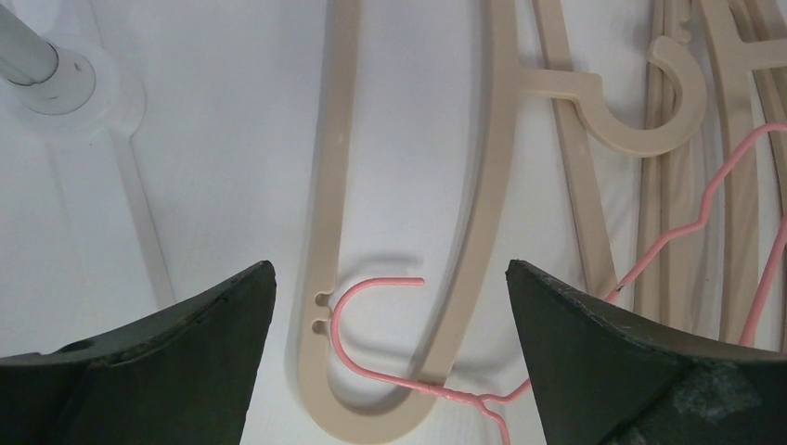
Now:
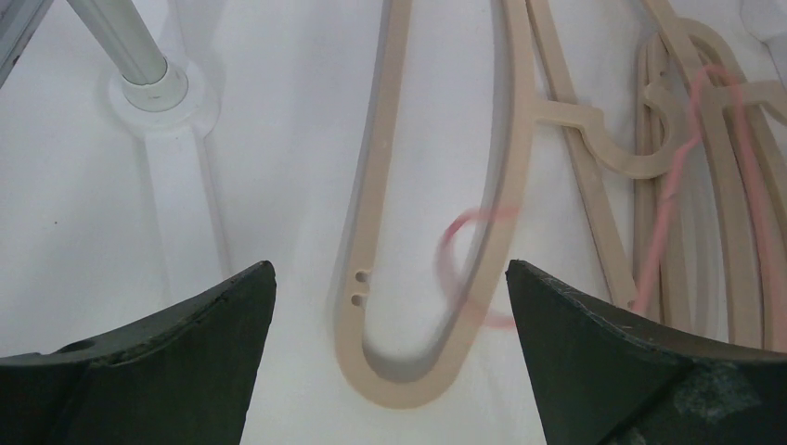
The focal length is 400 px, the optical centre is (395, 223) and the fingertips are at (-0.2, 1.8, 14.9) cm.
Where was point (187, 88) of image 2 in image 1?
[94, 82]
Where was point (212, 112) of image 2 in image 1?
[135, 107]
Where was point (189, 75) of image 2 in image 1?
[96, 66]
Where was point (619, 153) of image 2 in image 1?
[620, 128]
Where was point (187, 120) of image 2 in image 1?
[100, 120]
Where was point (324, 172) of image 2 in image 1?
[272, 174]
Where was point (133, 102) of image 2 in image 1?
[29, 106]
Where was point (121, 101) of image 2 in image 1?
[14, 106]
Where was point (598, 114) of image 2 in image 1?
[595, 81]
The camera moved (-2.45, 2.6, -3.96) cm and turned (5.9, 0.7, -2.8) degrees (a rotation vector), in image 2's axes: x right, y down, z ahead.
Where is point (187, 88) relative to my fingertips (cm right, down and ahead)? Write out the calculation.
In image 1: (94, 82)
Lens distortion: small
Without the rotation = (94, 82) rotated by (-5.9, -0.7, 2.8) degrees = (102, 112)
Disparity in x = 102 - 187 = -85 px
Pixels from centre = 102 - 395 = -293 px
Depth = (focal length * move right - pixels from centre * move ahead) / disparity = (400 * (-2.45) - (-293) * (-3.96)) / (-85) = (-980 - 1160.28) / (-85) = -2140.28 / (-85) = 25.2 cm
Right of the camera: about -13.3 cm
Down from the camera: about -8.6 cm
From the fingertips = (right, down, depth) - fingertips = (-13.3, -8.6, 25.2) - (-0.2, 1.8, 14.9) = (-13.1, -10.4, 10.3) cm
Between the fingers? no
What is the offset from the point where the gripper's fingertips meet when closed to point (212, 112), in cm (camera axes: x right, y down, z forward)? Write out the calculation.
In image 1: (135, 107)
Lens distortion: small
Without the rotation = (135, 107) rotated by (-5.9, -0.7, 2.8) degrees = (140, 137)
Disparity in x = 140 - 212 = -72 px
Pixels from centre = 140 - 395 = -255 px
Depth = (focal length * move right - pixels from centre * move ahead) / disparity = (400 * (-2.45) - (-255) * (-3.96)) / (-72) = (-980 - 1009.8) / (-72) = -1989.8 / (-72) = 27.6 cm
Right of the camera: about -12.8 cm
Down from the camera: about -7.8 cm
From the fingertips = (right, down, depth) - fingertips = (-12.8, -7.8, 27.6) - (-0.2, 1.8, 14.9) = (-12.6, -9.6, 12.7) cm
Between the fingers? no
